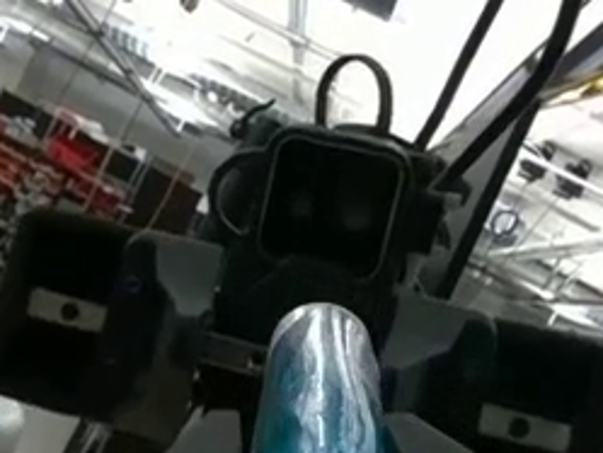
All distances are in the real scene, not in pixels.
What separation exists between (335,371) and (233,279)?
158mm

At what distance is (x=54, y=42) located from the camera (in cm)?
492.5

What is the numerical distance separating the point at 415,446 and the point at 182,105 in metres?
4.947

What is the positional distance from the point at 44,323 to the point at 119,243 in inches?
1.39

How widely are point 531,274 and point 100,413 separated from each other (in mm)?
5050

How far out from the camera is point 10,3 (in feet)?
16.009

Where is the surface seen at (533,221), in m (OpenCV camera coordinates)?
(1.420, -0.016, 4.999)

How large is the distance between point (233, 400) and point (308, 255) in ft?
0.179

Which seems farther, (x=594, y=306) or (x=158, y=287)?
(x=594, y=306)

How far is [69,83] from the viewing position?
489.7 cm

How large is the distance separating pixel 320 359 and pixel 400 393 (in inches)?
3.27

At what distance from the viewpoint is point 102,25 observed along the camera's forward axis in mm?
4955

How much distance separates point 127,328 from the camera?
8.97 inches

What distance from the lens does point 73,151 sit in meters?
4.774

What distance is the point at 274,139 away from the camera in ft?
0.874

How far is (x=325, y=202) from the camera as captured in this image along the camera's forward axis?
0.270 metres

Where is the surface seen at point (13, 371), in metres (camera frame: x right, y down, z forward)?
(-0.092, 0.046, 0.240)

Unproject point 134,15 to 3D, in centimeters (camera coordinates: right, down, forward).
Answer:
(-103.7, -128.2, 488.3)

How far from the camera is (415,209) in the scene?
0.909ft
